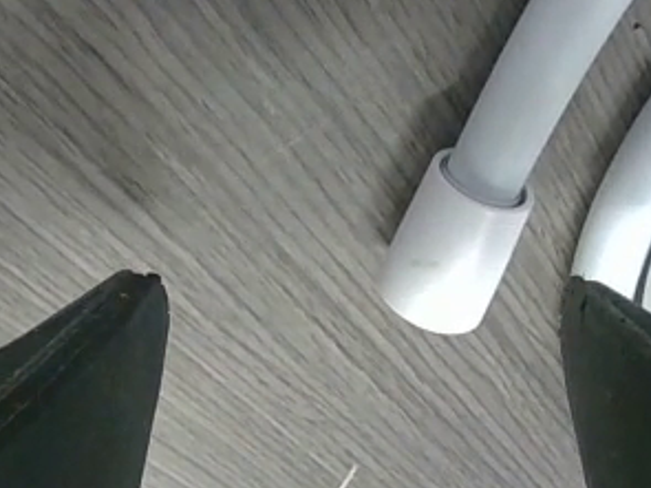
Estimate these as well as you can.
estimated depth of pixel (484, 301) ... 160 mm
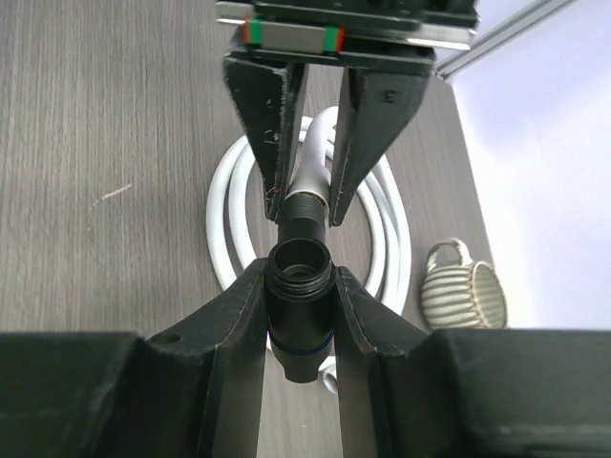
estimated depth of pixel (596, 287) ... 557 mm
